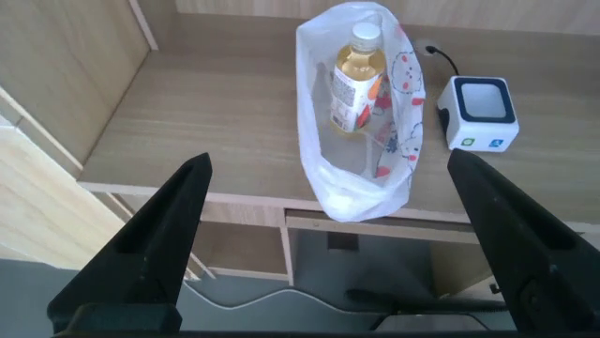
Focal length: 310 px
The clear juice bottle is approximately 6.4 cm in width.
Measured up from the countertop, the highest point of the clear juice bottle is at 16.9 cm.
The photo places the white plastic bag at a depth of 45.6 cm.
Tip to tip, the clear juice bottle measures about 16.3 cm.
